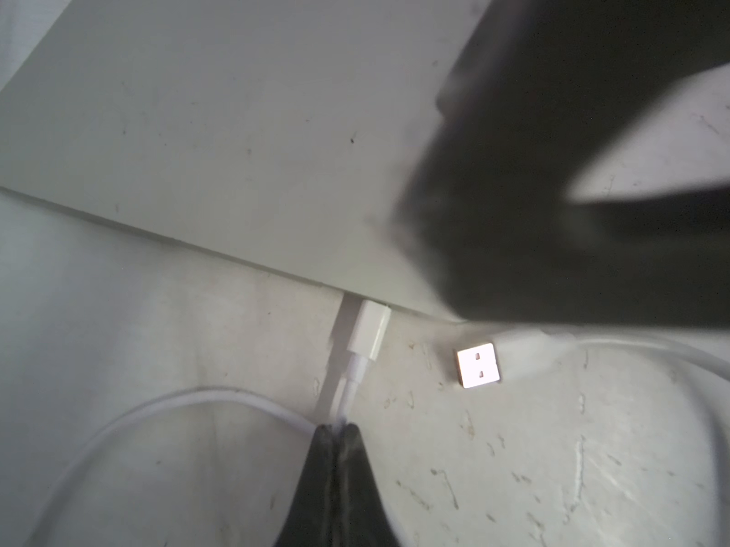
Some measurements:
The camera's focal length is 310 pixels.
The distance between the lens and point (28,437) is 0.097m.
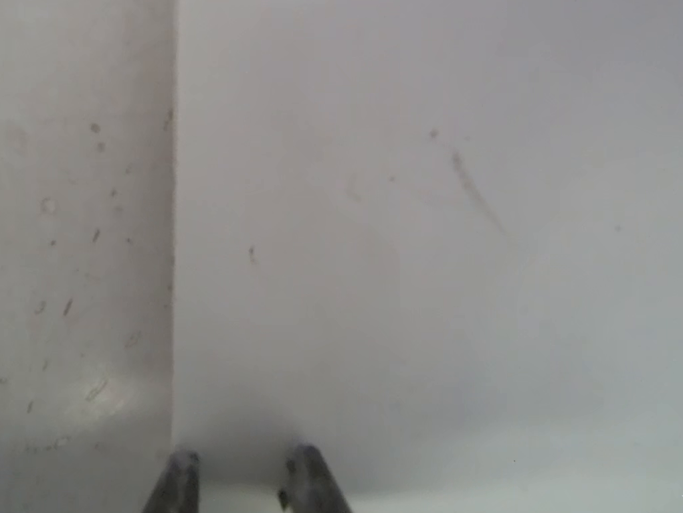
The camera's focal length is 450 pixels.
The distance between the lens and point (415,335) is 0.100m.
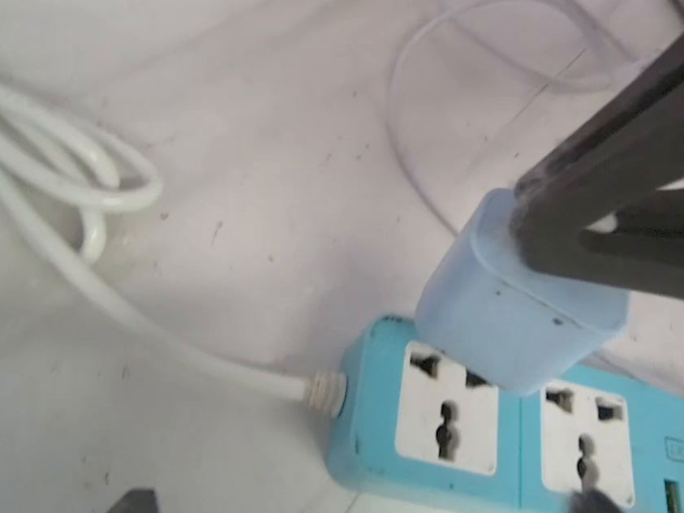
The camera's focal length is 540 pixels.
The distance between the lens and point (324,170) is 0.241m.
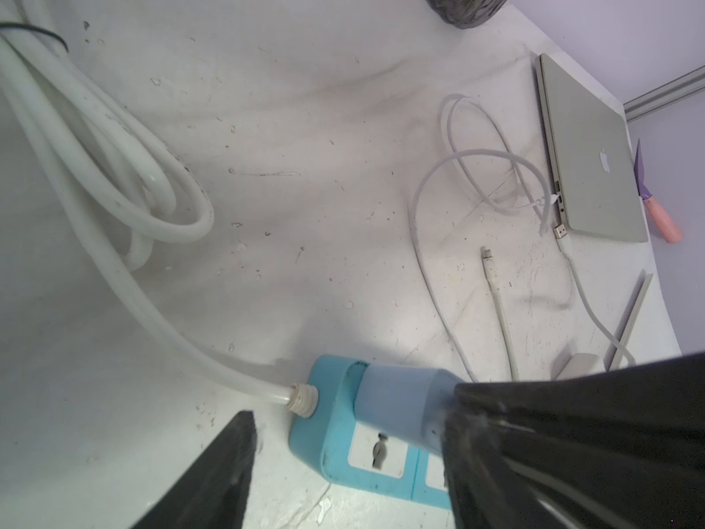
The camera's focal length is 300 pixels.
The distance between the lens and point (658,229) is 0.601m.
